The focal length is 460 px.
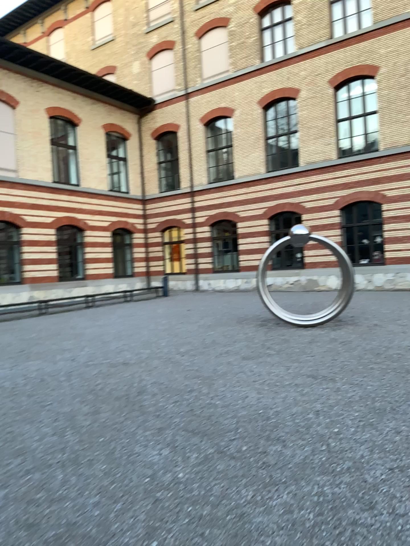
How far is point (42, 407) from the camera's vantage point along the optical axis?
489 centimetres

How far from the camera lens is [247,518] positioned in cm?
268

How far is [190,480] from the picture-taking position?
3.17 meters

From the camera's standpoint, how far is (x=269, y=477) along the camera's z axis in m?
3.14

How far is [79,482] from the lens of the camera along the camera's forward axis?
10.5 feet

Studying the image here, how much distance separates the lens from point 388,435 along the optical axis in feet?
12.0

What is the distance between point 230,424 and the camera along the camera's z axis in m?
4.16

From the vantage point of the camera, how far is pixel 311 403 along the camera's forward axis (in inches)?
180

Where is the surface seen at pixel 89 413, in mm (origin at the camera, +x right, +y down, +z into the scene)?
(-1159, 1489, 4617)

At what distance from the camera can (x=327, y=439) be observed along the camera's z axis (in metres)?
3.69

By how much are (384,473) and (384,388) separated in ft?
5.96

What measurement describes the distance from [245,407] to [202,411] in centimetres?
43

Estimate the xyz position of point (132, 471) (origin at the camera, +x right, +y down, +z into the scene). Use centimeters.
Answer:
(-52, 150, 333)

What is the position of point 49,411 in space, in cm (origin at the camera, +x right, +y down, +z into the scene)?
(-161, 151, 475)
